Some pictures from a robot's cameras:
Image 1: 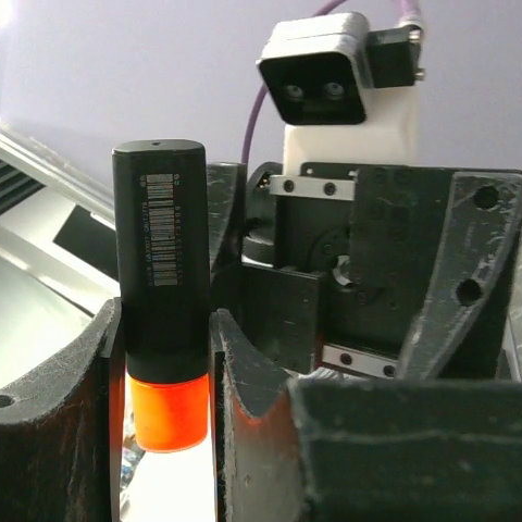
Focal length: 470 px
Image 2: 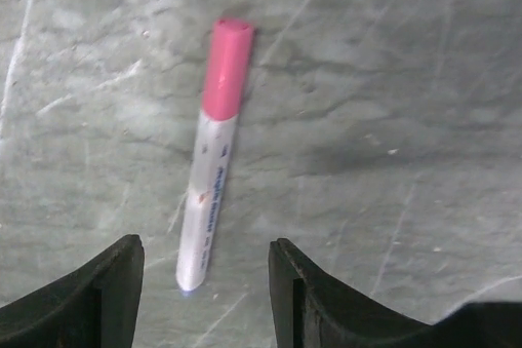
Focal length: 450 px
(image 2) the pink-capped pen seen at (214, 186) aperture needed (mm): 13
